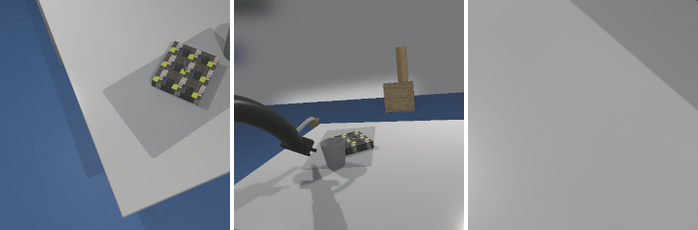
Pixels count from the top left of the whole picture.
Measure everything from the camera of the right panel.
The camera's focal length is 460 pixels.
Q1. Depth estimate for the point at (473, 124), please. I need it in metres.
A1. 0.167 metres.

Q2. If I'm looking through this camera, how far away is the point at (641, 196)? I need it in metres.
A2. 0.150 metres.

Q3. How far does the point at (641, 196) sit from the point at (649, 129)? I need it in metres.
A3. 0.022 metres.

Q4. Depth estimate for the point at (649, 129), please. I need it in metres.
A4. 0.157 metres.

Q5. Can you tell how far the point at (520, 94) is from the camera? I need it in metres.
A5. 0.168 metres.

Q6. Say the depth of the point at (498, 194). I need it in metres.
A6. 0.157 metres.

